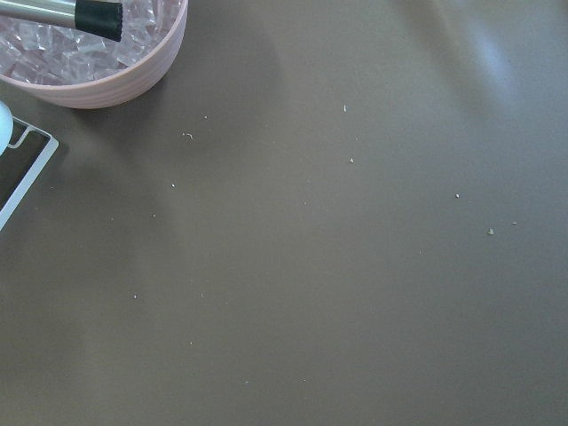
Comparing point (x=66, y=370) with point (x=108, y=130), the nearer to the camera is point (x=66, y=370).
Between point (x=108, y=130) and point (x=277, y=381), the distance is 12 in.
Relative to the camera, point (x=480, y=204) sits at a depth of 17 in.
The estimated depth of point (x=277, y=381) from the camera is 14 in.
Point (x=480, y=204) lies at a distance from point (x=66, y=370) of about 17 in.
